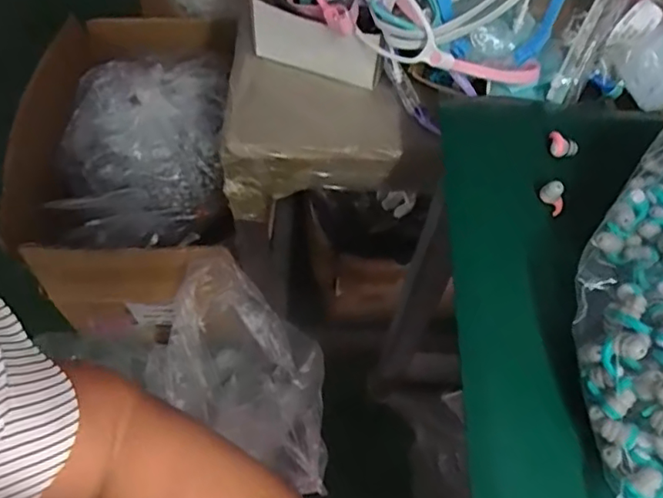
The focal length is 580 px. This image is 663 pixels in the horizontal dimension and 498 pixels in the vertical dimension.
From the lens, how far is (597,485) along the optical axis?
12.87 inches

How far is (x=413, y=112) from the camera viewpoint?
0.557 metres

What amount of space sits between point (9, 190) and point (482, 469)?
37.52 inches

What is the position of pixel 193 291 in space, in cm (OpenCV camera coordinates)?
(-19.4, 5.9, 82.2)

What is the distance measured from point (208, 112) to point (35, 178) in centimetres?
33.5

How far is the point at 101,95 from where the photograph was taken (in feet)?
3.181

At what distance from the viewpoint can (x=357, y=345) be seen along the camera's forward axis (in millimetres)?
1035

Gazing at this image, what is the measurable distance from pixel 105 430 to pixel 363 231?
24.22 inches

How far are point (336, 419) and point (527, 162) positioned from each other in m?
0.809

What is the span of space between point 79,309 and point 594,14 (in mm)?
859

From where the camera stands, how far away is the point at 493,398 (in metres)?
0.350

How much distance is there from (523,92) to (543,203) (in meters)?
0.155

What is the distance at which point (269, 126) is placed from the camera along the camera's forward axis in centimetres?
59.3

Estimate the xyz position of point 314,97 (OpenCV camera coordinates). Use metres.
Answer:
(-0.017, -0.155, 0.599)

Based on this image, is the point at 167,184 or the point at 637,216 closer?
the point at 637,216

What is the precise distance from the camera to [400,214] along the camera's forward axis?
0.859 m

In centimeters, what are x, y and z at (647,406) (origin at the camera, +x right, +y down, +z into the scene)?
(16.7, 8.3, 30.8)

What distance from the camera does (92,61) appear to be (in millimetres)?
1037

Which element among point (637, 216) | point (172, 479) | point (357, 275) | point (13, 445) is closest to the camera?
point (13, 445)

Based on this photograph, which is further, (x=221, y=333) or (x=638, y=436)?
(x=221, y=333)

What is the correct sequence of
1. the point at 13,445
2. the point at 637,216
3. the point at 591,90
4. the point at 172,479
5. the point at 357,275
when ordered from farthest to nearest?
the point at 357,275 > the point at 591,90 > the point at 637,216 > the point at 172,479 > the point at 13,445

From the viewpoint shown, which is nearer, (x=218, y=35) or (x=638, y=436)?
(x=638, y=436)

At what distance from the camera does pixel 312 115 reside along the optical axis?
0.604 meters
